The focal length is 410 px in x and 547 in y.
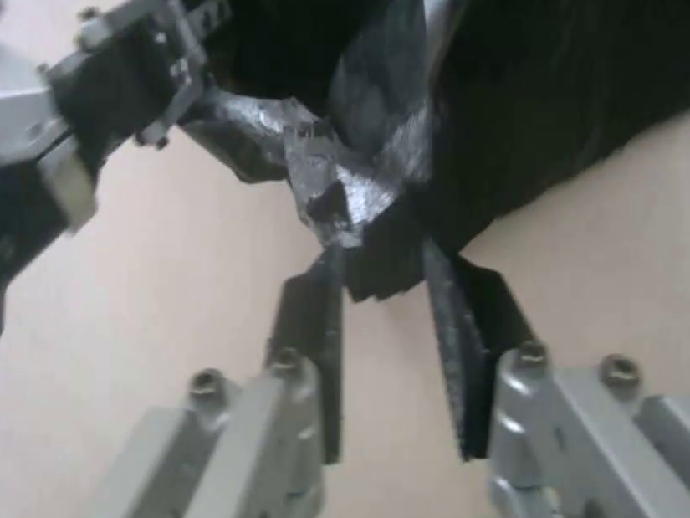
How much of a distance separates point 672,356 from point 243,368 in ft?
1.67

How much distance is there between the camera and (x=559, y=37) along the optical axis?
263 mm

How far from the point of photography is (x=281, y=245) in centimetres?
47.3

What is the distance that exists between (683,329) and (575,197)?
15.0cm

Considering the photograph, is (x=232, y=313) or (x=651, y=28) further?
(x=232, y=313)

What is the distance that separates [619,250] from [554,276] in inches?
2.24

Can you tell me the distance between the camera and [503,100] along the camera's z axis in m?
0.28

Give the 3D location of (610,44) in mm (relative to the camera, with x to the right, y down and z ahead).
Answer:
(177, -107, 268)

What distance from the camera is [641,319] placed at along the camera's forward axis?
0.39 metres

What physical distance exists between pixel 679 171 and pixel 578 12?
0.15m

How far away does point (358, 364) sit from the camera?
0.52 meters

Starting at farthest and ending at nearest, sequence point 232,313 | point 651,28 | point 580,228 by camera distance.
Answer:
1. point 232,313
2. point 580,228
3. point 651,28

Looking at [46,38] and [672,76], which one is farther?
[46,38]

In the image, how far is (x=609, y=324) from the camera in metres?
0.40

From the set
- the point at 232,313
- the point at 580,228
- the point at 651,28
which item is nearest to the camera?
the point at 651,28

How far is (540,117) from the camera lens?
287 mm

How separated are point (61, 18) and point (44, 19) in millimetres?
21

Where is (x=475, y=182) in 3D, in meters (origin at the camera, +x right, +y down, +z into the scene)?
(0.097, -0.043, 0.301)

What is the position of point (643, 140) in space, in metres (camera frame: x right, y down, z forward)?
(0.240, -0.072, 0.321)

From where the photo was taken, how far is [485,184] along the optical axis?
30.2 centimetres

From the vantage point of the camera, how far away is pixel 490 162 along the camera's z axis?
30.1cm

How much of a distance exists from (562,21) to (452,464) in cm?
44.4

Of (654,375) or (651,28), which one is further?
(654,375)
